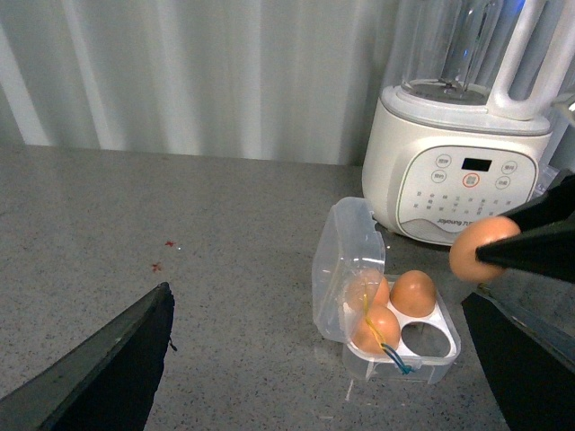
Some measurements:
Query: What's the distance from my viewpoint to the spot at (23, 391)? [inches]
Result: 2.4 in
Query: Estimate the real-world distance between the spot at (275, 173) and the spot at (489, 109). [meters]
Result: 0.361 m
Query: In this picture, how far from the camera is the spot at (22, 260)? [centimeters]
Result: 41.6 cm
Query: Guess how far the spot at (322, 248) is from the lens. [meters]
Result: 0.312 m
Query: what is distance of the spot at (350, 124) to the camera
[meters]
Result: 0.666 m
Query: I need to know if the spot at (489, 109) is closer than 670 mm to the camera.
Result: yep
